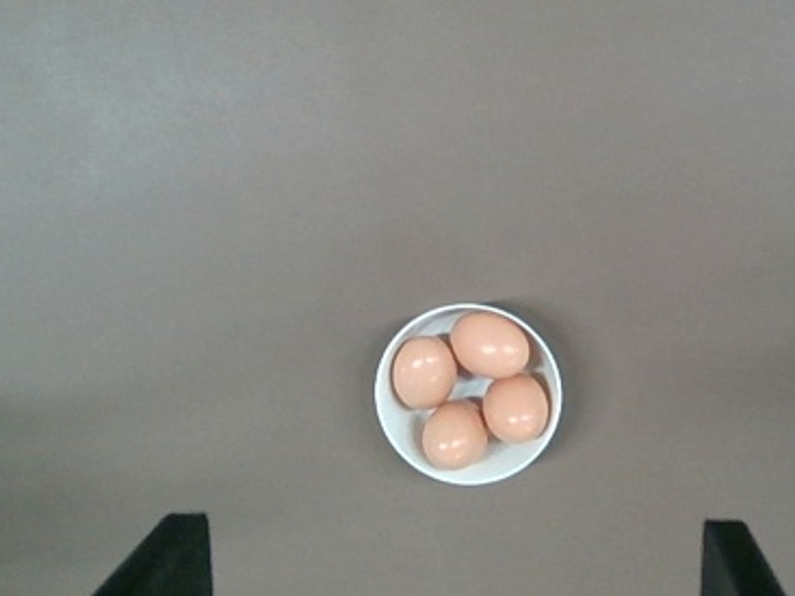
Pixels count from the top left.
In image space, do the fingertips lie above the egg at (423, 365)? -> No.
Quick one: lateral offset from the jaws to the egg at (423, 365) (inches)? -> Left by 2 in.
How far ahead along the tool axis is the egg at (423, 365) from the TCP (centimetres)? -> 36 cm.
